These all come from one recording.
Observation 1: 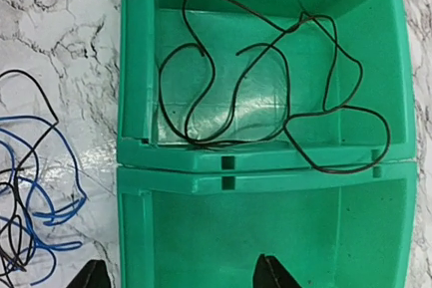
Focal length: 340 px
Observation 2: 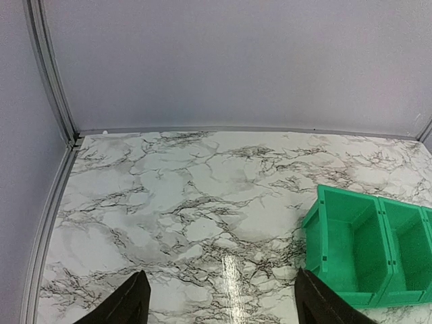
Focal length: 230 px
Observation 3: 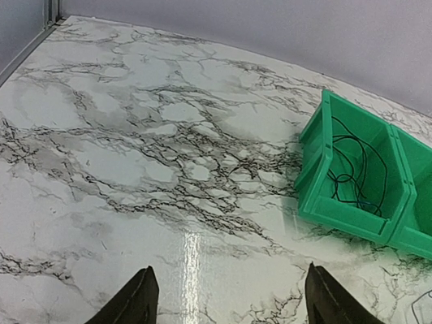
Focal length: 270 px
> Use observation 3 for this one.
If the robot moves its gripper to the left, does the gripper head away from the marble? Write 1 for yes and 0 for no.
0
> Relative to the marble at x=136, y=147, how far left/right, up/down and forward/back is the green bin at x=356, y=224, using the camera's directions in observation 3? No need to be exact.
right 24 cm; down 8 cm; back 3 cm
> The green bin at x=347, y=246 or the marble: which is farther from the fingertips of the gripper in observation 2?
the green bin
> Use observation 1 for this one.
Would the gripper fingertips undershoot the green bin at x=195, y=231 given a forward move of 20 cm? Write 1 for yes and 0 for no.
0
